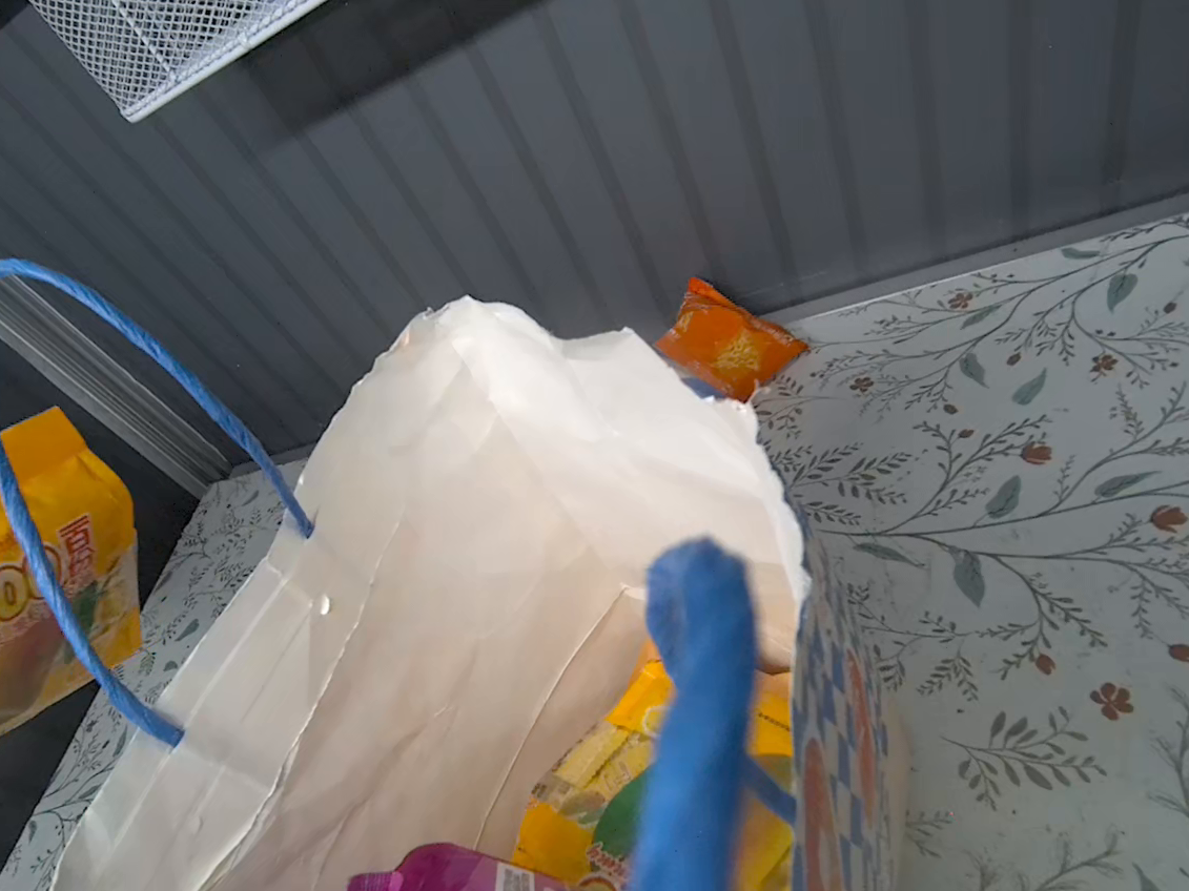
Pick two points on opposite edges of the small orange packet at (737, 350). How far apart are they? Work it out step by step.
Physical size ≈ 9.3 cm
Endpoints: (677, 315), (776, 374)
Apparent size = √((776 - 677)² + (374 - 315)²) = 115 px
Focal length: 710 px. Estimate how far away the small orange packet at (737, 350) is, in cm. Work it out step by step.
Distance = focal length × physical size / apparent size = 710 × 9.3 / 115 = 57.4 cm
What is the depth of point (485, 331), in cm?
26.4
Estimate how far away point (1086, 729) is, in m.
0.342
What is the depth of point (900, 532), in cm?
44.4
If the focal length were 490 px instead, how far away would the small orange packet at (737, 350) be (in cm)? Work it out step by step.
Distance = focal length × physical size / apparent size = 490 × 9.3 / 115 = 39.6 cm
